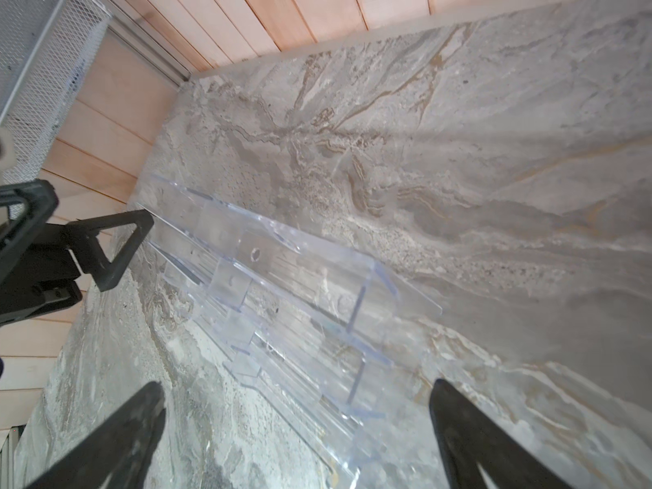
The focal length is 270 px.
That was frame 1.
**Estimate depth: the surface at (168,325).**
290 millimeters.

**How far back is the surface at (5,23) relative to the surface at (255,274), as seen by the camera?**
60 millimeters.

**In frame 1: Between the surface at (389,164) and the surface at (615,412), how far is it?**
156 millimeters.

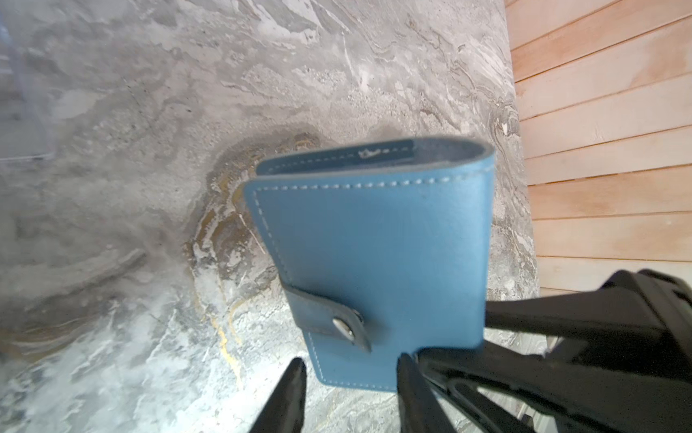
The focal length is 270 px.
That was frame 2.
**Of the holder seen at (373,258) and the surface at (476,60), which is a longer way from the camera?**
The surface at (476,60).

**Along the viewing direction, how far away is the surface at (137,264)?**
126 millimeters.

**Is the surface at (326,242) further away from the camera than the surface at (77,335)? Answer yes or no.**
No.

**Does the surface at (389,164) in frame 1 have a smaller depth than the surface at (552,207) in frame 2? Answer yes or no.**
Yes.

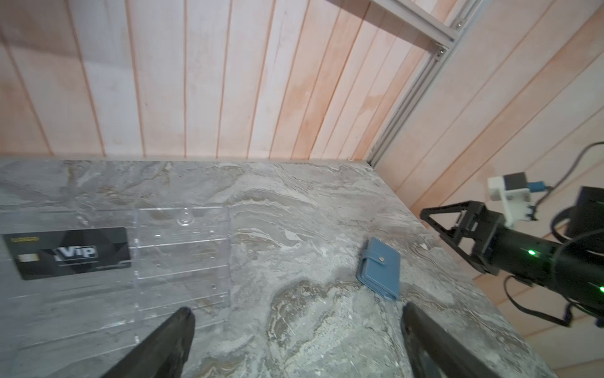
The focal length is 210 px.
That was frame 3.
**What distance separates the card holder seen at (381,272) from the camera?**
397 millimeters.

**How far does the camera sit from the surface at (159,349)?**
71 millimeters.

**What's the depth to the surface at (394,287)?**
385 millimeters.

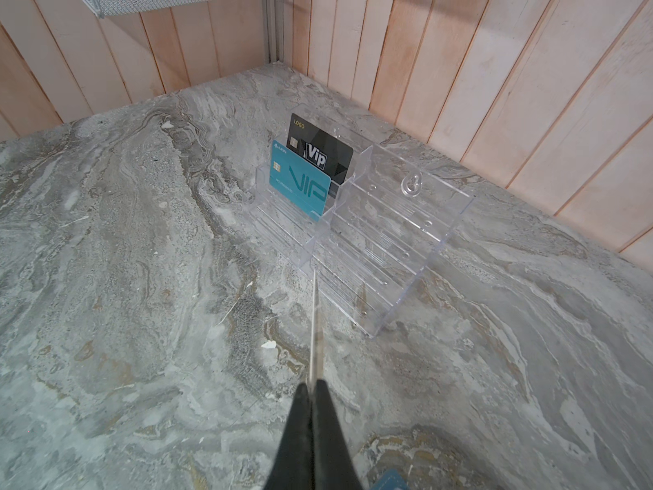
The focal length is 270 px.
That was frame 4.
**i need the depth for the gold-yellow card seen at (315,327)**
256 millimeters.

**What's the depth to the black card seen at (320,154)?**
283 millimeters.

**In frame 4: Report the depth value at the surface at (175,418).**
203 millimeters.

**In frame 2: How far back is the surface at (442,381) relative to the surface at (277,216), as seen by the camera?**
23 millimeters.

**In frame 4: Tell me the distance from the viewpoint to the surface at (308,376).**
231 millimeters.

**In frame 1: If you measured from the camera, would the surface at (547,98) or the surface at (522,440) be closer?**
The surface at (522,440).

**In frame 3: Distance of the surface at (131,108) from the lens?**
390 millimeters.

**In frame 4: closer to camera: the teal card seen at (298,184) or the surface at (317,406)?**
The surface at (317,406).

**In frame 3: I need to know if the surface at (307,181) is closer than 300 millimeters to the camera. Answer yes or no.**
No.

